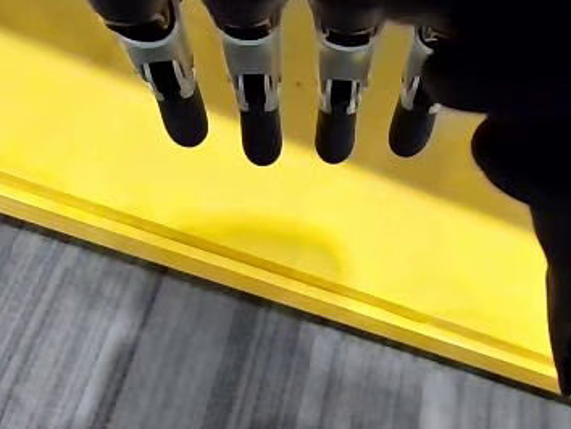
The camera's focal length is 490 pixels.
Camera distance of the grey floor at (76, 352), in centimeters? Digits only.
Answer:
57.1
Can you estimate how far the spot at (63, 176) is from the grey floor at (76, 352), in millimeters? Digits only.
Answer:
231
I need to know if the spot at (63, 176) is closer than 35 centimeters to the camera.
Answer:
nope
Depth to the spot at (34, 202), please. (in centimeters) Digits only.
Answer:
43.9
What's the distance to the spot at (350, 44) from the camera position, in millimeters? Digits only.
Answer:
139
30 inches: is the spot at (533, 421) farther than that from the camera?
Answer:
nope
